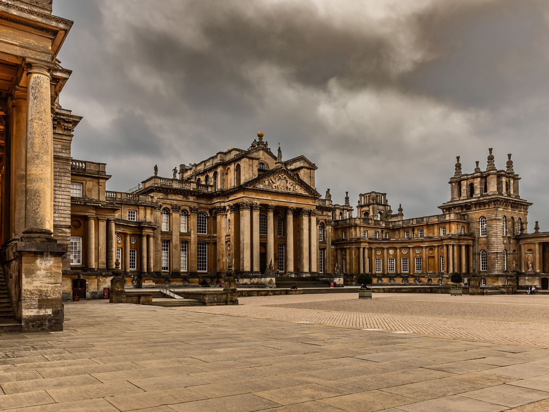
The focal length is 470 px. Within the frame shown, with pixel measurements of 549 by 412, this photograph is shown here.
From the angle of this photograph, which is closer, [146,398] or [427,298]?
[146,398]

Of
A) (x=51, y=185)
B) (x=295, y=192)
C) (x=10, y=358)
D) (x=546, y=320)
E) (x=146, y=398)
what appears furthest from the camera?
(x=295, y=192)

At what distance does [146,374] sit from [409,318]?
13640mm

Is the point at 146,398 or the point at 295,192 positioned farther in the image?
the point at 295,192

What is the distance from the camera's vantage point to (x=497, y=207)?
217ft

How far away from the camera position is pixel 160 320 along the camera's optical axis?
15673 millimetres

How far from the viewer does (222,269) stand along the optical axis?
55.5 m

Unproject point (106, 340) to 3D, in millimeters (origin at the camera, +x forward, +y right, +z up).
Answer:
(10356, -3684, -2943)

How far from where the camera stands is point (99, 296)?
3341 cm

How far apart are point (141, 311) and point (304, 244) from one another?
38443 millimetres

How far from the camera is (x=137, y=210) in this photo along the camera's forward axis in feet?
169

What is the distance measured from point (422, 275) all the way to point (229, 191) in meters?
33.0

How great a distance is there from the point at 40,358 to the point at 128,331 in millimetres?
4247

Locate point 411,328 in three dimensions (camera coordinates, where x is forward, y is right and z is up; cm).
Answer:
(1439, 420, -373)

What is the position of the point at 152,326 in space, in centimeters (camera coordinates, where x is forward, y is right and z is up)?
(1358, -351, -346)

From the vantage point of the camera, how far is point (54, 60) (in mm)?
14419

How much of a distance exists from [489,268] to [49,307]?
64.7m

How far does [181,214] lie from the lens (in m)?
55.6

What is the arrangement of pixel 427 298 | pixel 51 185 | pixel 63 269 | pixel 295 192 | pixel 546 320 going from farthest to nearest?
pixel 295 192 > pixel 427 298 > pixel 63 269 > pixel 546 320 > pixel 51 185

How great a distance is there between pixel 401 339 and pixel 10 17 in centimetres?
1330

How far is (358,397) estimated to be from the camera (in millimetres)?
5563

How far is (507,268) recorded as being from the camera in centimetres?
6668

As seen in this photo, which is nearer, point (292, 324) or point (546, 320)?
point (292, 324)
